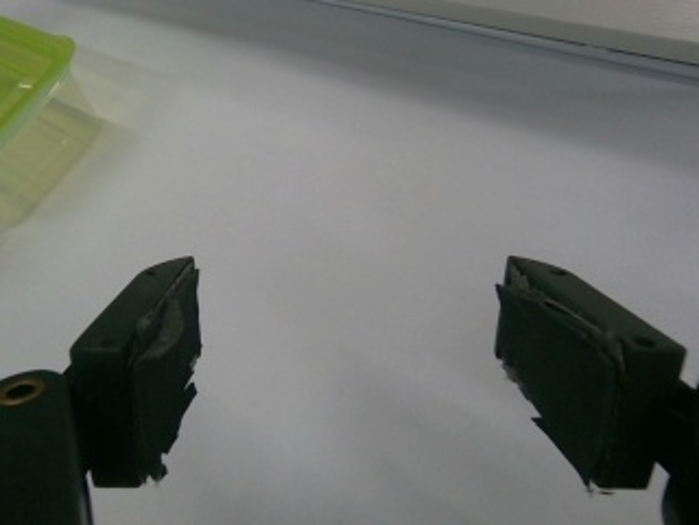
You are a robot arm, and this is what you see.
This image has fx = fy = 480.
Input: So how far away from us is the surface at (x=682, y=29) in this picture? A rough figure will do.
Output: Approximately 194 millimetres.
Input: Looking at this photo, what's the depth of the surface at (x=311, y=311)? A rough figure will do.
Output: About 190 millimetres.
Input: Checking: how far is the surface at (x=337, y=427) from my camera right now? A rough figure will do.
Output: It's roughly 168 millimetres from the lens.
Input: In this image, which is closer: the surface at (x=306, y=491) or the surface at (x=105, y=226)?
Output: Looks like the surface at (x=306, y=491).
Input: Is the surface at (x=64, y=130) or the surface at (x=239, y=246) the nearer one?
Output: Looks like the surface at (x=239, y=246).
